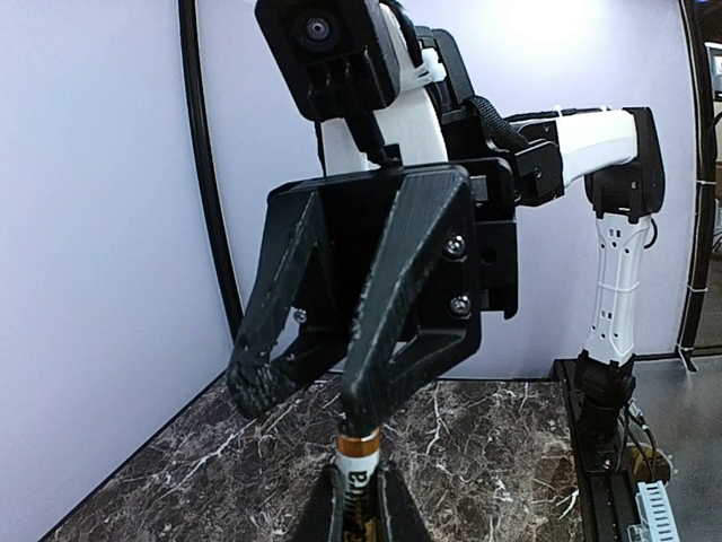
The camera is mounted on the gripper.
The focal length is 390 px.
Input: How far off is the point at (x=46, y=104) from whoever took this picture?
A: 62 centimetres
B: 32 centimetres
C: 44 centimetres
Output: C
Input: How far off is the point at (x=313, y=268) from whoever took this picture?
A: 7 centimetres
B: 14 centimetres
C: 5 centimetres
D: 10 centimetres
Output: B
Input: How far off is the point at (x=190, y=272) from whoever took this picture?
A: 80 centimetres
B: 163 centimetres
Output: A
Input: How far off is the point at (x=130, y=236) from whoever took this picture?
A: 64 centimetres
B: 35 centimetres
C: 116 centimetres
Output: A
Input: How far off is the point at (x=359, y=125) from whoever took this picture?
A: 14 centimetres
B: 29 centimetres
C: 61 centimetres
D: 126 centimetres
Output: A
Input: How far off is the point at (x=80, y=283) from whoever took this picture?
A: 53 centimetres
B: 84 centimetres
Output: A
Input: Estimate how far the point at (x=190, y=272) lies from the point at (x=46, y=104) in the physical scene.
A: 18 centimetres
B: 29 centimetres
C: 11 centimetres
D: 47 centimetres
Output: D
